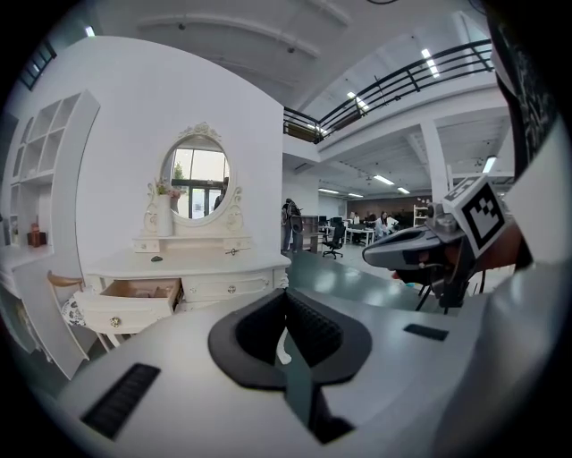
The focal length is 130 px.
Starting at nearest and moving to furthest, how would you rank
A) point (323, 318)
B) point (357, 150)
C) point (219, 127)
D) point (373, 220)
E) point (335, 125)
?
point (323, 318) < point (219, 127) < point (357, 150) < point (335, 125) < point (373, 220)

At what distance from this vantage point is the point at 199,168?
0.795 m

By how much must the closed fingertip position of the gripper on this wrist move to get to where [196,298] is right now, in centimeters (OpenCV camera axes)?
(-37.9, 25.3, 36.0)

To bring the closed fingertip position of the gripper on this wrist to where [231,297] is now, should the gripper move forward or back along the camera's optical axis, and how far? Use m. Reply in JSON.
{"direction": "forward", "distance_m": 0.413}

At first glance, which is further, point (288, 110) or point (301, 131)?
point (301, 131)

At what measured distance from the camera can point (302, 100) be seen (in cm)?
284.5

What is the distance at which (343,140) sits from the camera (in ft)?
8.472

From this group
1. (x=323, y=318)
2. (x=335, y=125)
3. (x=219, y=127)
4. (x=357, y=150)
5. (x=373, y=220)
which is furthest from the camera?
(x=373, y=220)

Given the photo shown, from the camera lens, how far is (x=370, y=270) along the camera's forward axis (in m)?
2.830

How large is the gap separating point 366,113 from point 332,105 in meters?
1.056

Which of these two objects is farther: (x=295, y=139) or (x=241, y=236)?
(x=295, y=139)

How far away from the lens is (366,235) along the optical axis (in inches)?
199.67

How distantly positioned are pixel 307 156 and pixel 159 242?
329.8 centimetres

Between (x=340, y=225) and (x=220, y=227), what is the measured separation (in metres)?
4.100

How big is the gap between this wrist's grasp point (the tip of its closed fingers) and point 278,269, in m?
0.560

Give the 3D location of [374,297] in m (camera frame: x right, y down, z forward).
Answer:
(1.400, 1.105, 1.705)

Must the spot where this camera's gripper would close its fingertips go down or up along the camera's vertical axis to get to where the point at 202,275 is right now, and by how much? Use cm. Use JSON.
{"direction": "down", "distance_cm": 14.9}

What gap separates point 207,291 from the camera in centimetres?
48.8

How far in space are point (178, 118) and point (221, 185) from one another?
59.5cm

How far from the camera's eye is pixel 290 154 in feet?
9.116

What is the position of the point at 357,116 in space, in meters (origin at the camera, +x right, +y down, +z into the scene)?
(1.620, -2.398, 2.257)

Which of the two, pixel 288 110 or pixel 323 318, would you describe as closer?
pixel 323 318

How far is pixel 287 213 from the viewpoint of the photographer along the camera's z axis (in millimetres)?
3447

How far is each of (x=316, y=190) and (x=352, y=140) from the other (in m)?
2.386

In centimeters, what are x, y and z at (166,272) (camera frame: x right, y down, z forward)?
(-45.1, 17.9, 40.6)

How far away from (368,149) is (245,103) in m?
2.963

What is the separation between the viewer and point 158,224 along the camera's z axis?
0.606m
